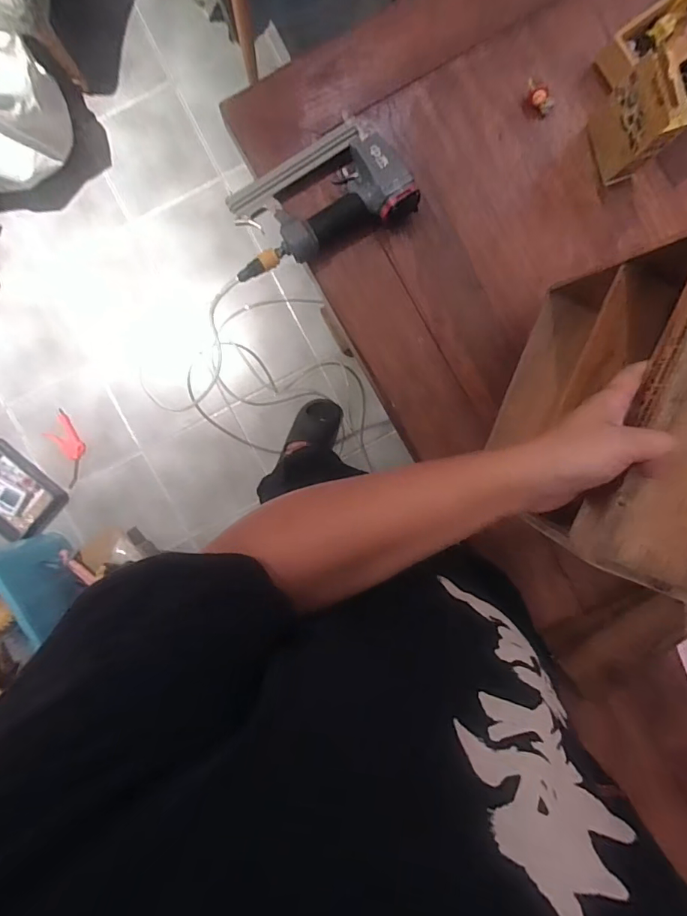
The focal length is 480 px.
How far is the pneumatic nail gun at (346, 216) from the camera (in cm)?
66.9
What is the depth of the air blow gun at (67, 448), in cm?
144.7
